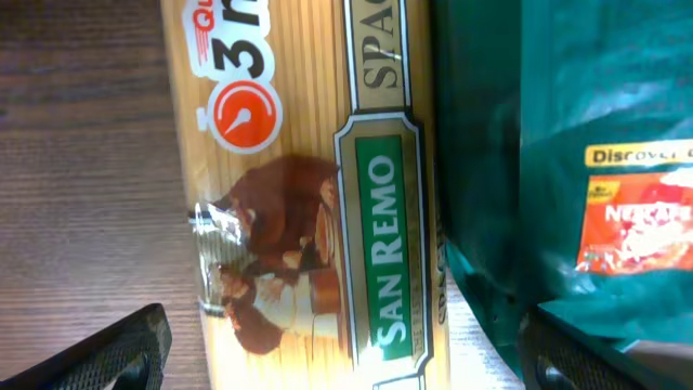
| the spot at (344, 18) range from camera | 9 centimeters. |
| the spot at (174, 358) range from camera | 14 centimeters. |
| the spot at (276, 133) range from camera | 9 centimeters. |
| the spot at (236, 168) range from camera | 10 centimeters. |
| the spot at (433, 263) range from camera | 11 centimeters. |
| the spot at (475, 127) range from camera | 9 centimeters. |
